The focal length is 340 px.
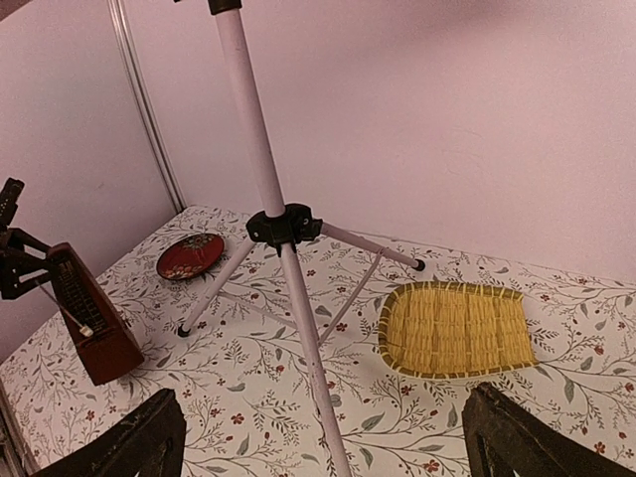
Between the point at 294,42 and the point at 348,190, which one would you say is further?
the point at 348,190

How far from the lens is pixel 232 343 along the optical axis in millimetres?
494

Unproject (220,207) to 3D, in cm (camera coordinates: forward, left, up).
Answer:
(88.1, 26.6, 7.9)

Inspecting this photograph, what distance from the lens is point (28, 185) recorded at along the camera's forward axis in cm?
57.0

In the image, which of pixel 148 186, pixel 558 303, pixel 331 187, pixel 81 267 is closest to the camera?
pixel 81 267

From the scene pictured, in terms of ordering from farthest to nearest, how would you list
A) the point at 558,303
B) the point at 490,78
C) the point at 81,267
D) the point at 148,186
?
the point at 148,186, the point at 558,303, the point at 490,78, the point at 81,267

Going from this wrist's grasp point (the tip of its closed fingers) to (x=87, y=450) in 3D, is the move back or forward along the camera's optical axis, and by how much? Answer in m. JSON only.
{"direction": "back", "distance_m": 0.040}

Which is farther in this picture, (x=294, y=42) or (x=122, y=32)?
(x=122, y=32)

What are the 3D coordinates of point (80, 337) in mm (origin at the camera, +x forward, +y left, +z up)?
(358, 316, -134)

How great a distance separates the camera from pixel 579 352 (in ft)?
1.160

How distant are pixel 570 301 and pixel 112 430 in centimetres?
58.0

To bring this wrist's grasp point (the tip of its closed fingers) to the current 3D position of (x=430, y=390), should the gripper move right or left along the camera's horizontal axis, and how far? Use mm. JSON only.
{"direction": "right", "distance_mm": 136}

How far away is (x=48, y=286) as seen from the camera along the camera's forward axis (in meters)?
0.627

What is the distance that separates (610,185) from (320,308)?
1.626 feet

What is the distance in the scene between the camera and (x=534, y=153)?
1.367 ft

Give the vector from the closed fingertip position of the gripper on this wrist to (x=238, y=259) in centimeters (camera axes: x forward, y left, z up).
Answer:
(26.0, 8.7, 2.8)

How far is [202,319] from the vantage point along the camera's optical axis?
546 millimetres

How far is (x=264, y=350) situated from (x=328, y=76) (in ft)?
1.460

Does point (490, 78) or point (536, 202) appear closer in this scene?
point (490, 78)

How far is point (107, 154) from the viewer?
2.428ft

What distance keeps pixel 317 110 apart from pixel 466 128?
25.7 cm

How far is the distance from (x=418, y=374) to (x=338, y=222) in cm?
39.3

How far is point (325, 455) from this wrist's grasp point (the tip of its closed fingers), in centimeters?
30.6

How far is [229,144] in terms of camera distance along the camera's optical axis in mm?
729

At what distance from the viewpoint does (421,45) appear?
16.35 inches

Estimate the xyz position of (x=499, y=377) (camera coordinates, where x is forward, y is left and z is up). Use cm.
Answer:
(36.5, -22.9, -17.9)

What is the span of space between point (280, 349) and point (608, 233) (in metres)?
0.549
